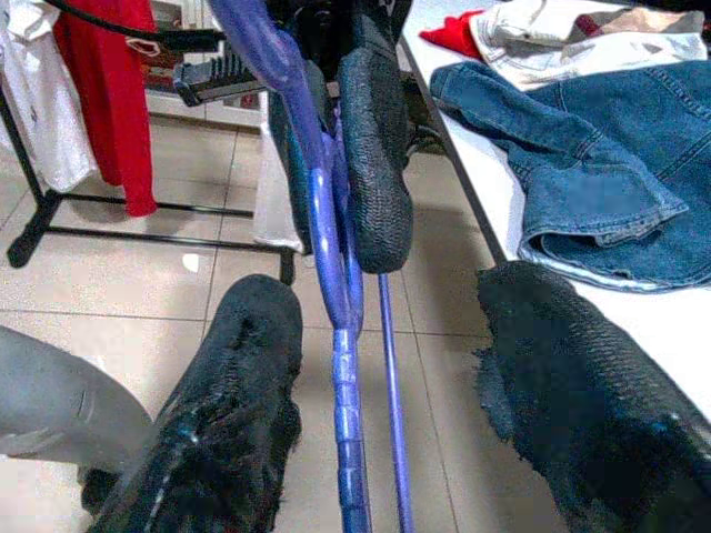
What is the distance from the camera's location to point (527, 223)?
1.294ft

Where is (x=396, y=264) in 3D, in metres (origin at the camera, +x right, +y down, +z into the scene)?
(0.010, 0.000, 0.113)

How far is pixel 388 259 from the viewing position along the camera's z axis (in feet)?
0.363

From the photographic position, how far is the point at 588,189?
43.3cm

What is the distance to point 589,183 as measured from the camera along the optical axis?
17.38 inches

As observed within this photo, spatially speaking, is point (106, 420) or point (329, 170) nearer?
point (329, 170)

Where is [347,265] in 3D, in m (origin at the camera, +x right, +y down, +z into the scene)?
(-0.003, 0.001, 0.116)

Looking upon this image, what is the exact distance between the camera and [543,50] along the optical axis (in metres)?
0.663

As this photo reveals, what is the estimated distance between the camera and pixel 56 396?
400 mm

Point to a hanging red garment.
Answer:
(106, 100)

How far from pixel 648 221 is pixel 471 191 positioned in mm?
166

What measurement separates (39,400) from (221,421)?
1.367ft

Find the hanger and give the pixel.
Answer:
[347, 371]

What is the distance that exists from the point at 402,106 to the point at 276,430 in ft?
0.333

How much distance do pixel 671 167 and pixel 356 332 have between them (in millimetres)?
530

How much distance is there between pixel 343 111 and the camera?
121mm

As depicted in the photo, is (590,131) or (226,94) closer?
(226,94)

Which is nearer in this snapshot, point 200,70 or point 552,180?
point 200,70

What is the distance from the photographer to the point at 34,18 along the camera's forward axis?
0.794 m
